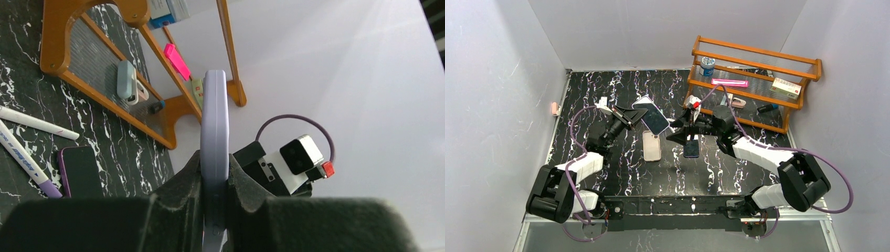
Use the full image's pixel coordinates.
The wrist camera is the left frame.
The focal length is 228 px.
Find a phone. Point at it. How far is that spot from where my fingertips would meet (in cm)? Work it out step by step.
Where the fingertips would meet: at (214, 155), depth ≈ 14.9 cm
Phone: at (214, 131), depth ≈ 10.1 cm
Forward = object depth − fingertip depth = 10.1 − 14.9 = -4.8 cm
Right of the fingertips ≈ 0.1 cm
Down from the fingertips ≈ -1.6 cm
Distance = √(forward² + right² + down²) = √((-4.8)² + 0.1² + (-1.6)²) = 5.1 cm
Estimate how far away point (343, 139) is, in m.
0.77
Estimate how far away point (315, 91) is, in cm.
78.3
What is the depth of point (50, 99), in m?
0.33
